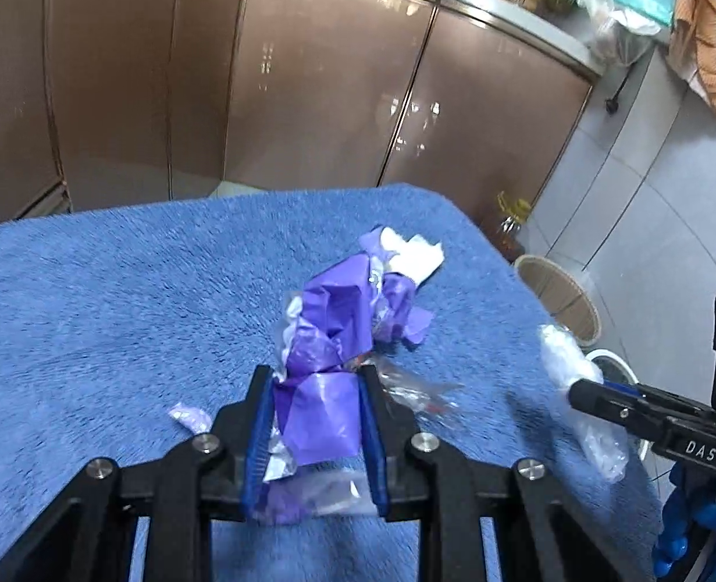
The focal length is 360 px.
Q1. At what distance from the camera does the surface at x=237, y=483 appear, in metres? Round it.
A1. Looks like 0.06 metres.

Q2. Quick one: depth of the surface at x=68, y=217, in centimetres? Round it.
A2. Roughly 23 centimetres.

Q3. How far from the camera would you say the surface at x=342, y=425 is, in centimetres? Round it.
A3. The depth is 9 centimetres.

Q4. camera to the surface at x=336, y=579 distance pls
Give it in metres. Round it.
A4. It's about 0.13 metres away.

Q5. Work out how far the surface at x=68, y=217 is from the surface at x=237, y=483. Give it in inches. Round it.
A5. Somewhere around 12 inches.

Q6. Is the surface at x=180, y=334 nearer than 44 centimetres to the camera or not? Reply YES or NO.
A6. YES

